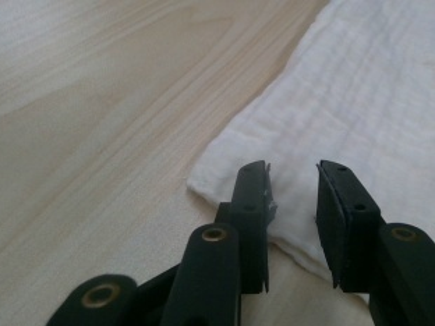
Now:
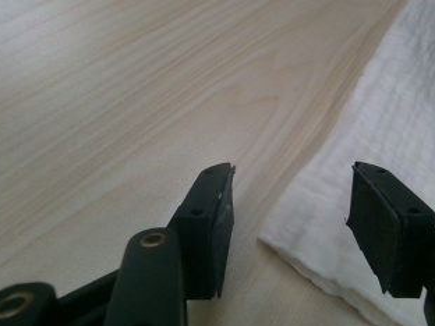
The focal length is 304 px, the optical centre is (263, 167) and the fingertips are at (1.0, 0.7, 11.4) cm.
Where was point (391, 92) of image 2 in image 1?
[341, 36]
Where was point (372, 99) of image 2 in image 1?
[320, 42]
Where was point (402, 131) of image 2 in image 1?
[353, 75]
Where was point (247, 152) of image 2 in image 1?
[197, 62]
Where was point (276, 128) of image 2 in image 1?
[229, 45]
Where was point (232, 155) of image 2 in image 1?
[182, 66]
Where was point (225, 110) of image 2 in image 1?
[179, 27]
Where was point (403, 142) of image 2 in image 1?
[354, 87]
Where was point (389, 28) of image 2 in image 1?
out of view
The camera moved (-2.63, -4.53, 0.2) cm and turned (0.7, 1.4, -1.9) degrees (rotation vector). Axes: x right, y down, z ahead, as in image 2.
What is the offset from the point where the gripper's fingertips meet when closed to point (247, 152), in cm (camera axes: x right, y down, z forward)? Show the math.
Same point in image 1: (197, 62)
Lens distortion: small
Corrected for the turn = (197, 62) rotated by (-0.7, -1.4, 1.9) degrees = (193, 63)
Parallax in y = 63 - 152 = -89 px
Pixels from centre = 63 - 167 = -104 px
Depth = (focal length * move down - pixels from centre * move ahead) / parallax = (304 * (-4.53) - (-104) * 0.2) / (-89) = (-1377.12 - (-20.8)) / (-89) = -1356.32 / (-89) = 15.2 cm
Right of the camera = (x - centre x) * depth / focal length = (247 - 263) * 15.2 / 304 = -0.8 cm
Down from the camera = (y - centre y) * depth / focal length = (152 - 167) * 15.2 / 304 = -0.8 cm
Offset = (right, down, depth) - fingertips = (-0.8, -0.8, 15.2) - (1.0, 0.7, 11.4) = (-1.8, -1.5, 3.8) cm
Between the fingers? no
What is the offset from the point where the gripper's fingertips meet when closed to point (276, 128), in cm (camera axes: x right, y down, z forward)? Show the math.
Same point in image 1: (229, 45)
Lens distortion: small
Corrected for the turn = (229, 45) rotated by (-0.7, -1.4, 1.9) degrees = (226, 48)
Parallax in y = 48 - 128 = -80 px
Pixels from centre = 48 - 167 = -119 px
Depth = (focal length * move down - pixels from centre * move ahead) / parallax = (304 * (-4.53) - (-119) * 0.2) / (-80) = (-1377.12 - (-23.8)) / (-80) = -1353.32 / (-80) = 16.9 cm
Right of the camera = (x - centre x) * depth / focal length = (276 - 263) * 16.9 / 304 = 0.7 cm
Down from the camera = (y - centre y) * depth / focal length = (128 - 167) * 16.9 / 304 = -2.2 cm
Offset = (right, down, depth) - fingertips = (0.7, -2.2, 16.9) - (1.0, 0.7, 11.4) = (-0.3, -2.9, 5.5) cm
Between the fingers? no
